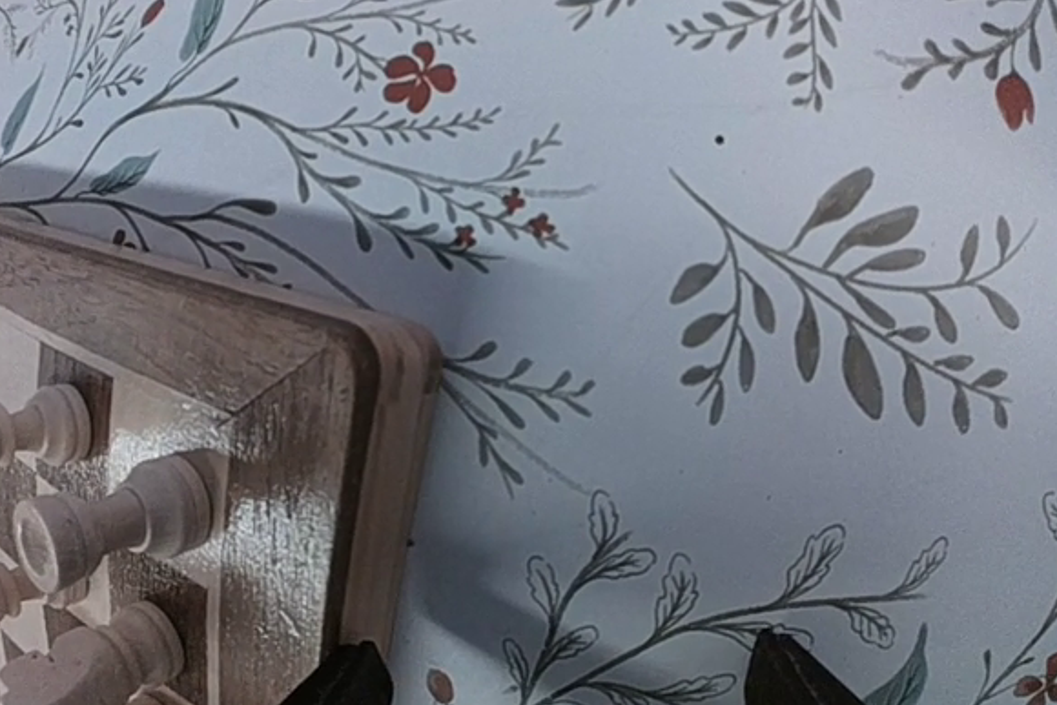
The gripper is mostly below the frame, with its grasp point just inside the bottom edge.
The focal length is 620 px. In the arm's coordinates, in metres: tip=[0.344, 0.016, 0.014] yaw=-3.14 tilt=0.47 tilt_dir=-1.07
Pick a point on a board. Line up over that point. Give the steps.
Board: pixel (299, 398)
Going straight down, the gripper lands at: (575, 649)
Gap right in the image ≈ -0.033 m
Gap up in the image ≈ 0.048 m
Image right, in the arm's axes = (cos(yaw), sin(yaw)) = (cos(-3.14), sin(-3.14)) = (-1.000, -0.002)
Image up, in the arm's axes = (-sin(yaw), cos(yaw)) = (0.002, -1.000)
Move = gap right × image right + gap up × image up = -0.033 × (-1.000, -0.002) + 0.048 × (0.002, -1.000) = (0.033, -0.048) m
Target = tip + move = (0.344, 0.016) + (0.033, -0.048) = (0.377, -0.032) m
Distance to move = √(0.033² + (-0.048)²) = 0.058 m
Lined up already (within 0.02 m)? 0.058 ≥ 0.02, so no
